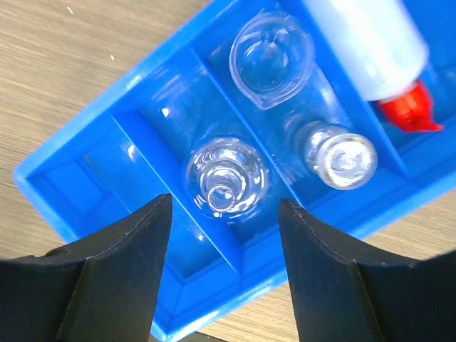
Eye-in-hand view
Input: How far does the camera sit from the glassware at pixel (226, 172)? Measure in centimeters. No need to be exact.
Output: Looks like 21 cm.
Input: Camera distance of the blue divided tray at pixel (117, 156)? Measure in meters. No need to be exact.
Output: Around 0.29 m.
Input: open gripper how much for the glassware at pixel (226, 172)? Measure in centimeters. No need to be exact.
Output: Looks like 7 cm.
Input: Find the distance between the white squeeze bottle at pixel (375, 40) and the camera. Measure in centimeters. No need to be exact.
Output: 20 cm or so.
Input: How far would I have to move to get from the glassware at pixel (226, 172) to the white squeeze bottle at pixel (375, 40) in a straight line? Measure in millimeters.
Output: About 143 mm, straight-line.
